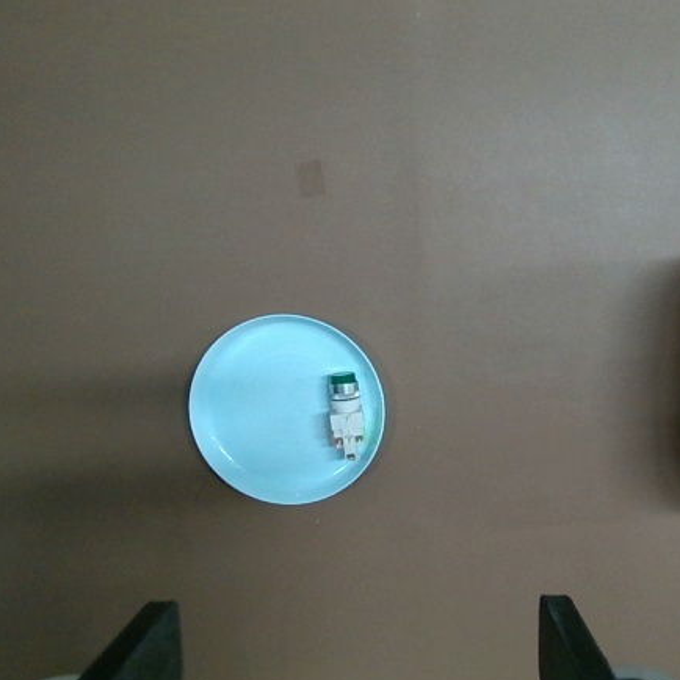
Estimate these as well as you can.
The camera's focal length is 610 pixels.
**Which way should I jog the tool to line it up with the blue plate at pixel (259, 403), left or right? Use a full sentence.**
Relative to the gripper, the blue plate at pixel (259, 403) is on the left.

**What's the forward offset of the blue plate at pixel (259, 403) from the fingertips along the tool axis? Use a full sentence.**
Moving straight along its axis, the tool tip reaches the level of the blue plate at pixel (259, 403) after 42.0 centimeters.

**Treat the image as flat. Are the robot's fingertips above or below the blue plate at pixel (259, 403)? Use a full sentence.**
The robot's fingertips appear below the blue plate at pixel (259, 403) in the image.

